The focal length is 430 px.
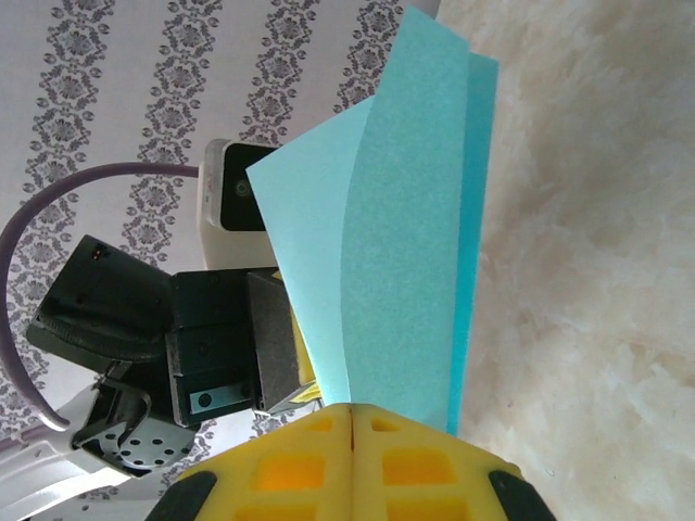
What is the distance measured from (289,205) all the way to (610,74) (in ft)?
0.97

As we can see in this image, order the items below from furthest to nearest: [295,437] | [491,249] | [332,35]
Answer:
[332,35] → [491,249] → [295,437]

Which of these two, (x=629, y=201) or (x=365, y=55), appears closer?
(x=629, y=201)

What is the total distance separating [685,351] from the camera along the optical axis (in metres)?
0.22

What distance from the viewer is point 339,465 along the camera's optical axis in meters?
0.07

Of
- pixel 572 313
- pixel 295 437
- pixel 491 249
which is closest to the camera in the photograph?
pixel 295 437

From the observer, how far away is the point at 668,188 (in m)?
0.25

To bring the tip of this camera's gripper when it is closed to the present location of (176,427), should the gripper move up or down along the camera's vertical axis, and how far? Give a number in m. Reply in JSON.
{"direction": "down", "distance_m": 0.066}

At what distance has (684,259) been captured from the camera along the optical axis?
0.23 m

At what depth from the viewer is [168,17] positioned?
0.61 metres

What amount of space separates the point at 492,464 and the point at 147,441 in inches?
10.40

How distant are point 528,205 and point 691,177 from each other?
0.13 m

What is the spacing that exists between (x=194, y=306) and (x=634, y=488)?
250 mm

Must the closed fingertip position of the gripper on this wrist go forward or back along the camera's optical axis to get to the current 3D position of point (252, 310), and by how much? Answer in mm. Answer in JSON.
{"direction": "forward", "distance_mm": 86}

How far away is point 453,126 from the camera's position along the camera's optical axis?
104 millimetres

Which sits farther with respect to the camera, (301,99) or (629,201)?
(301,99)

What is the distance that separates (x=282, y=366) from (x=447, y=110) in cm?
10.9

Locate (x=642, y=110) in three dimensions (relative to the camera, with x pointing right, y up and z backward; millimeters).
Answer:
(192, 101, -275)

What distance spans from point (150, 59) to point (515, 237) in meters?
0.56

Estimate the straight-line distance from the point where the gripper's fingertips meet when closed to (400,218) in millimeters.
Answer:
50

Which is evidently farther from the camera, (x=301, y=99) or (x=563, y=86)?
(x=301, y=99)

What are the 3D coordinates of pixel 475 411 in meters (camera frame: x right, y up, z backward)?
(0.110, -0.127, -0.368)

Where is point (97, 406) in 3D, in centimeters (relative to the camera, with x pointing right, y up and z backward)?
(-17.2, -9.7, -29.0)

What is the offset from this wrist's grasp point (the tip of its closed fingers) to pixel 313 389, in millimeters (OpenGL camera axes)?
(-14, -11, -67)

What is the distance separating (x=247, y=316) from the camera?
19.4 centimetres

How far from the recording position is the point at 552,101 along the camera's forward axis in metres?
0.36

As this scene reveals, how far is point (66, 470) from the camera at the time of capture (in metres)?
0.28
